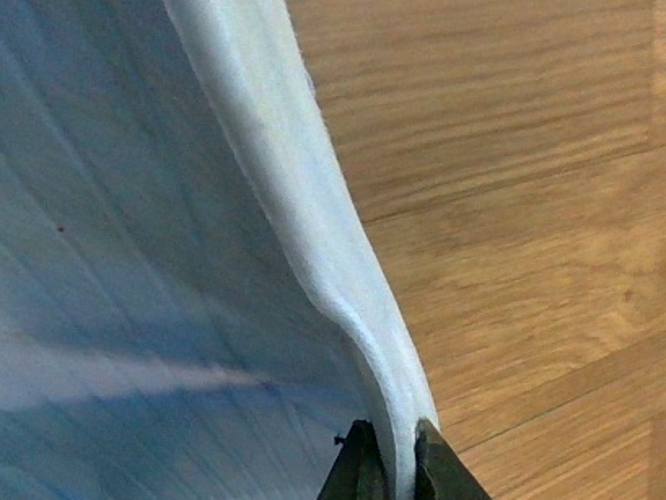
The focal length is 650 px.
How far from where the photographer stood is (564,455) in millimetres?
351

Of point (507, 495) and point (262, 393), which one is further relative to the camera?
point (507, 495)

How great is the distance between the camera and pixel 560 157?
0.300m

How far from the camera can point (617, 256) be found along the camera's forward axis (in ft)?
1.104

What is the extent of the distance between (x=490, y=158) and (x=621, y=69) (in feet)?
0.276

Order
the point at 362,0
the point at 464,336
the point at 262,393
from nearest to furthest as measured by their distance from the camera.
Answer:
the point at 262,393 → the point at 362,0 → the point at 464,336

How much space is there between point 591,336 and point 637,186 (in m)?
0.080

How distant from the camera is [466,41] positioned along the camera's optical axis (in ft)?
0.854

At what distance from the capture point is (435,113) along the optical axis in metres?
0.260

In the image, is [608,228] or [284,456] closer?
[284,456]

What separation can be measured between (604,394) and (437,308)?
14.2 centimetres

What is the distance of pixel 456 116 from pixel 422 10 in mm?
43

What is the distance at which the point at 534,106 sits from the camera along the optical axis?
28.6cm

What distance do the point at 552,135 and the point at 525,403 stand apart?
0.433 feet

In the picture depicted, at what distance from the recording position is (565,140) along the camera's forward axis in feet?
0.983

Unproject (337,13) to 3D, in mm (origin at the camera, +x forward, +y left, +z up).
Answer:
(230, -2, 81)

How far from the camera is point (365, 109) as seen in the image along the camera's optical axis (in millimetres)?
244

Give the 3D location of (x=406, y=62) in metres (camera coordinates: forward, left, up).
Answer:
(0.249, -0.027, 0.069)

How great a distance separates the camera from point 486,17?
26.2cm

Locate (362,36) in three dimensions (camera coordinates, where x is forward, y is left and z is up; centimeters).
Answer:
(23.7, -1.0, 7.5)

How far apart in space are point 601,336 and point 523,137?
12.7 cm

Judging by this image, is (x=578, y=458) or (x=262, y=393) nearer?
(x=262, y=393)

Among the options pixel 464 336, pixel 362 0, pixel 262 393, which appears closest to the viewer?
pixel 262 393
